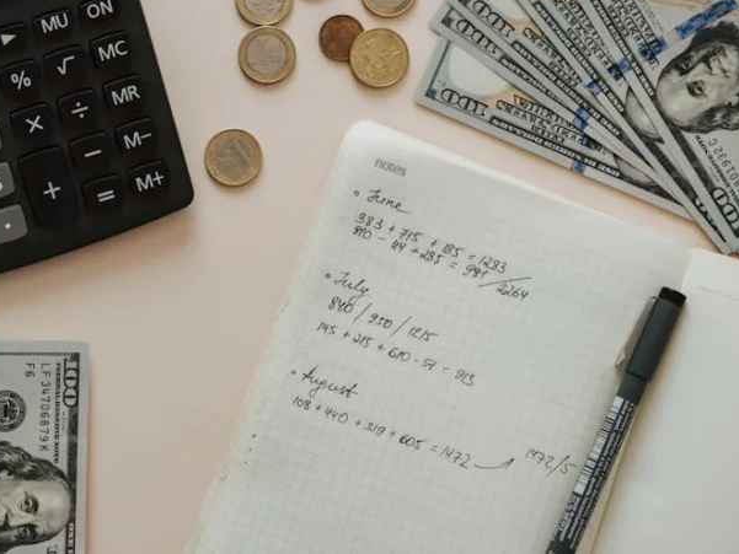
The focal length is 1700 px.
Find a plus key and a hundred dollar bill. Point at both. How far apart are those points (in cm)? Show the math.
Plus key: at (49, 187), depth ~ 65.7 cm
Hundred dollar bill: at (536, 128), depth ~ 67.6 cm
Gap in the image plane ~ 19.2 cm
Depth gap = 67.6 - 65.7 = 1.9 cm
Distance = sqrt(gap in the image plane**2 + depth gap**2) = sqrt(19.2**2 + 1.9**2) = 19.3 cm
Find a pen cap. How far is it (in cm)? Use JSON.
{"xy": [656, 334], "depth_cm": 65.5}
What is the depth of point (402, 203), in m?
0.672
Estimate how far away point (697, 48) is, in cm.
67.4
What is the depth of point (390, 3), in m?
0.674
